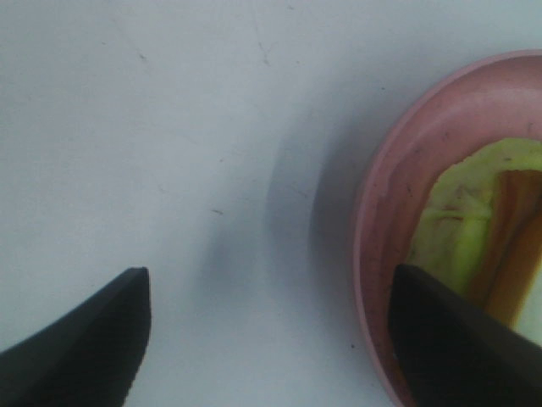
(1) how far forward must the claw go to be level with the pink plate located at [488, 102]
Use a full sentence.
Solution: The gripper's remaining advance to be level with the pink plate located at [488, 102] is 12.2 centimeters.
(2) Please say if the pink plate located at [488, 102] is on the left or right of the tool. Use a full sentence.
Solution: Measured against the claw, the pink plate located at [488, 102] lies right.
